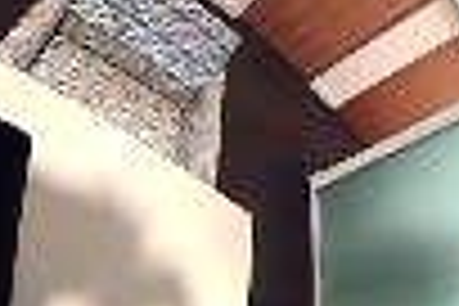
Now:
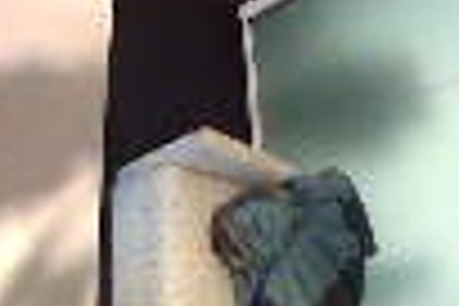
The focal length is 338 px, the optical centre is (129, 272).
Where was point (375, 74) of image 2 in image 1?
[430, 250]
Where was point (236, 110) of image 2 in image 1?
[301, 277]
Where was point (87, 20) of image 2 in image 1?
[237, 239]
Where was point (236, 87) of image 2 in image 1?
[302, 256]
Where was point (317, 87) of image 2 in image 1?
[376, 262]
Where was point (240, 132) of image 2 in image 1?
[304, 299]
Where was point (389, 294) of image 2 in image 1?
out of view
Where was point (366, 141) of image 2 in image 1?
out of view
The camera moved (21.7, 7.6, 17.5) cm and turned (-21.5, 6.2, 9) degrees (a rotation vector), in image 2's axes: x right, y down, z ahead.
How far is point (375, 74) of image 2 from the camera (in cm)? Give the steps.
Same point in image 1: (430, 250)
Lens distortion: too large to triangulate
Estimated depth ≈ 142.2 cm
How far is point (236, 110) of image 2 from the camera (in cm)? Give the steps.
Same point in image 1: (301, 277)
Lens distortion: too large to triangulate
Estimated depth ≈ 206.1 cm
